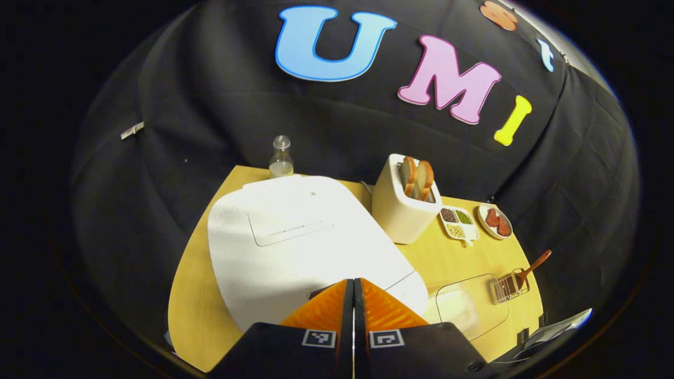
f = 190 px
Tell me how far into the scene the tabletop near (x=445, y=262) sits, measured from the camera.
Options: 17.1in | 8.2in | 35.5in | 73.7in
17.1in
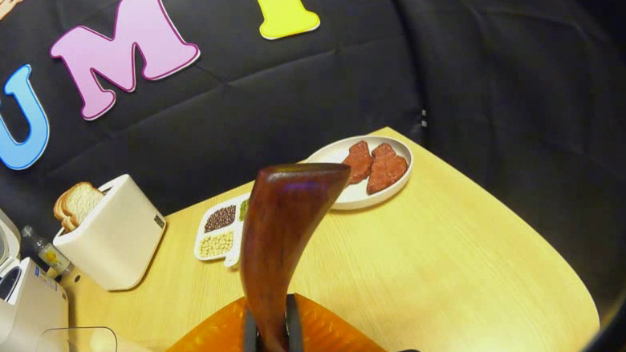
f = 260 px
Tell me how far into the scene the dark wooden spoon near (x=281, y=232) sits, measured from the camera.
Options: 1.2in | 3.3in | 2.0in | 5.4in
3.3in
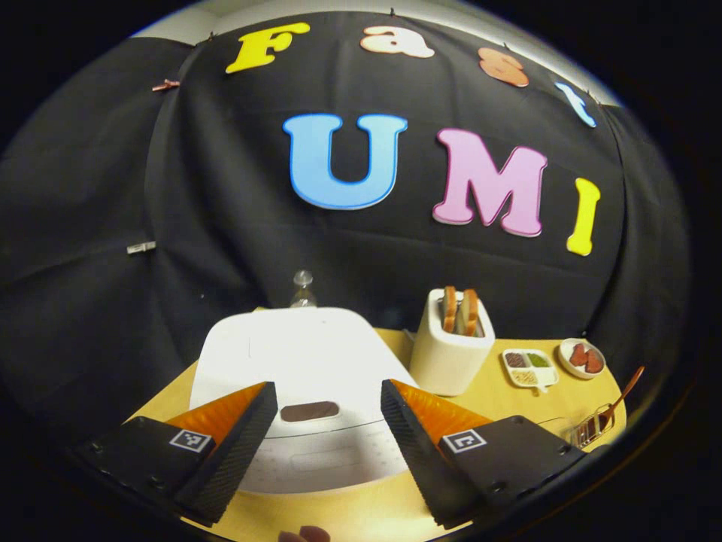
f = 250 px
Tell me how far into the scene point (x=378, y=282) sits, measured from the camera.
Options: 99.2in | 27.1in | 14.2in | 51.9in
27.1in
